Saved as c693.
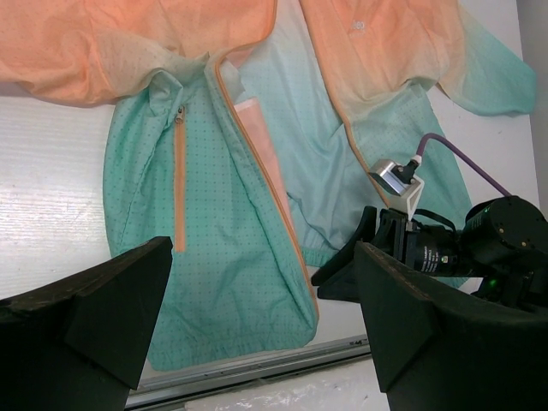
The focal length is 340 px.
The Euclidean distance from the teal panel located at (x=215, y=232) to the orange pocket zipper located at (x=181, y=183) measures 62 millimeters.
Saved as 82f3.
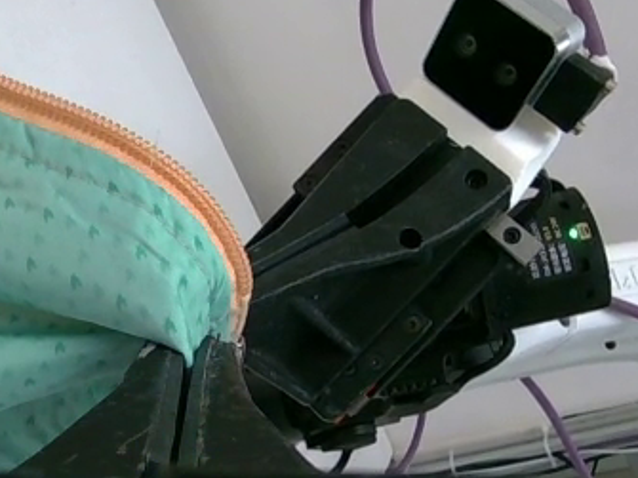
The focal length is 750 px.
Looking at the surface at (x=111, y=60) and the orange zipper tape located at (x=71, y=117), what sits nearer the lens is the orange zipper tape located at (x=71, y=117).
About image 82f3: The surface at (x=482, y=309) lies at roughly 340 millimeters from the camera.
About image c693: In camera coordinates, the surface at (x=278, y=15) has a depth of 438 millimeters.
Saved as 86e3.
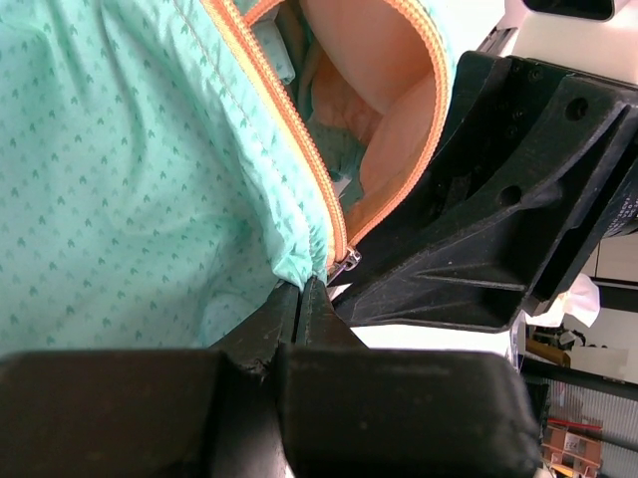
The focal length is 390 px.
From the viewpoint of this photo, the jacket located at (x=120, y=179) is 143 millimeters away.
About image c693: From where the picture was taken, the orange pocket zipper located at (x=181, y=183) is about 350 millimeters away.
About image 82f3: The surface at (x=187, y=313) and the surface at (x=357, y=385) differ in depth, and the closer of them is the surface at (x=187, y=313).
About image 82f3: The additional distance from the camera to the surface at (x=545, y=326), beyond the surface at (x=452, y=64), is 140 millimeters.
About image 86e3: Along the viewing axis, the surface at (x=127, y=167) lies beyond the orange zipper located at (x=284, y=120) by 23 millimeters.
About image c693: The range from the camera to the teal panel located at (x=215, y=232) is 355 millimeters.
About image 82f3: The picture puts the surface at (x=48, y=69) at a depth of 552 millimeters.
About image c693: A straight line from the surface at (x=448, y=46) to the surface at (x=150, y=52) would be 539 millimeters long.
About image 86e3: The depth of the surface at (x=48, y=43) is 128 millimeters.
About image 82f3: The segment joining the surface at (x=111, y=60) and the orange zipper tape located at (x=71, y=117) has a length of 547 millimeters.
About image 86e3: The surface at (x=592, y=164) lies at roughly 135 millimeters from the camera.
